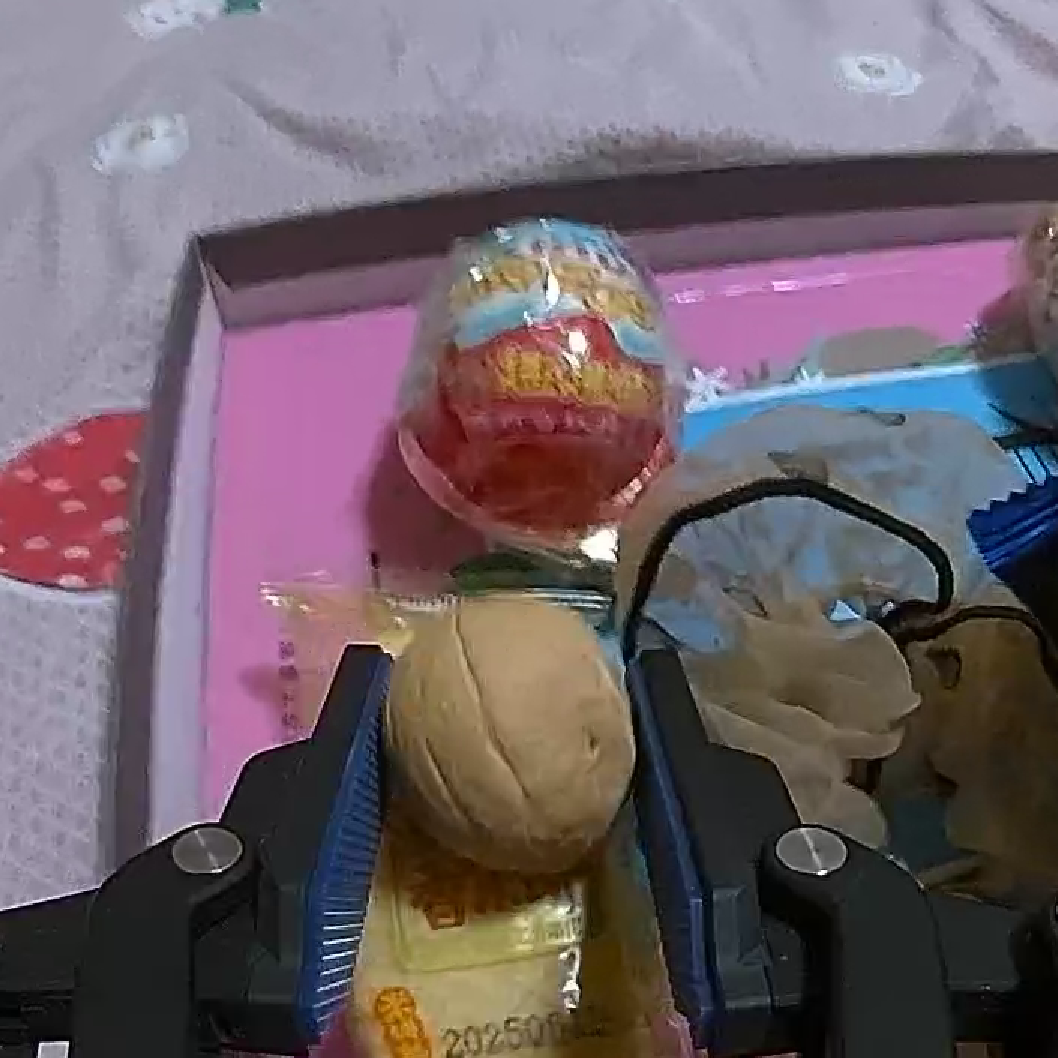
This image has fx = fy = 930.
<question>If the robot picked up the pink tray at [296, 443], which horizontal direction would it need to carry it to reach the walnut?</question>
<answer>right</answer>
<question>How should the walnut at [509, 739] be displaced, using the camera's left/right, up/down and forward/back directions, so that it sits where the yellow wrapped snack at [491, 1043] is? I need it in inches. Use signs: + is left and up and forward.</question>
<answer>(0.1, -1.6, -0.1)</answer>
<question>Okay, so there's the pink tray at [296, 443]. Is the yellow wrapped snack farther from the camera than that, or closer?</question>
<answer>closer</answer>
